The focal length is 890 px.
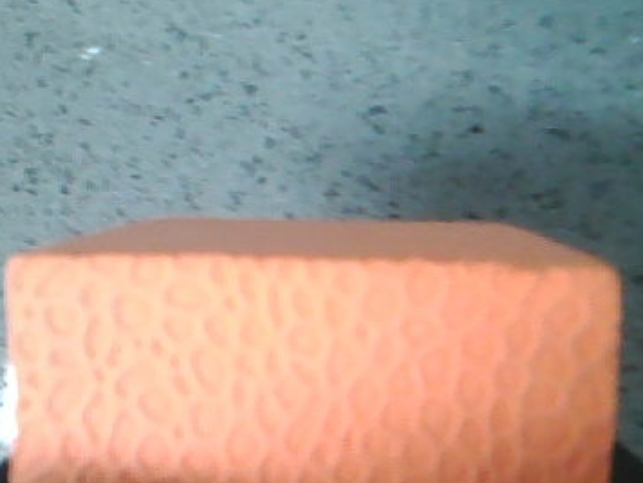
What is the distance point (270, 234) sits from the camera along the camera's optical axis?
0.373ft

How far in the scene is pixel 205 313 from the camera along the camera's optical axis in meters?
0.087

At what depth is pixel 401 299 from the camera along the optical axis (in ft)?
0.282

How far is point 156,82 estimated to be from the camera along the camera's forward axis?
0.742 feet

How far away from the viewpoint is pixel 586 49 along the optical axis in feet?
0.685

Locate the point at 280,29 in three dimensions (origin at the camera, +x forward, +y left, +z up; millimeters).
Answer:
(221, 10, 53)

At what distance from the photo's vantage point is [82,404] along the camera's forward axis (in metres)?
0.088

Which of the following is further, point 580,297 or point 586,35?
point 586,35

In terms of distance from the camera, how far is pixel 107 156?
8.97 inches

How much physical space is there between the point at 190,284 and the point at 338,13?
0.479 feet

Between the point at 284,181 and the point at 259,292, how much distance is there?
13.5cm

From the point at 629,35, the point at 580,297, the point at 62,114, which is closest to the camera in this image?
the point at 580,297

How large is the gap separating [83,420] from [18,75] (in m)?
0.167

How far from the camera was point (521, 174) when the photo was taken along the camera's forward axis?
0.691 ft

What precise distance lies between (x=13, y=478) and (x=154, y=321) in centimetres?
2.1

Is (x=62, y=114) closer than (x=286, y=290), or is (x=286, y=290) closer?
(x=286, y=290)

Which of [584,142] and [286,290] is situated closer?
[286,290]

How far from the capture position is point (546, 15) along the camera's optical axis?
0.211 metres

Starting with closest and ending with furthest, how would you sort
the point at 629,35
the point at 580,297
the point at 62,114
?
the point at 580,297
the point at 629,35
the point at 62,114

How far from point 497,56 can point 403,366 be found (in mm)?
142

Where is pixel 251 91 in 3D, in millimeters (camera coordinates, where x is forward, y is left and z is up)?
(222, 17, 38)

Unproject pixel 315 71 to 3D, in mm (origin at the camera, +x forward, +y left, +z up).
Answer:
(219, 2, 42)

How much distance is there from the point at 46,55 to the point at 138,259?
162 millimetres
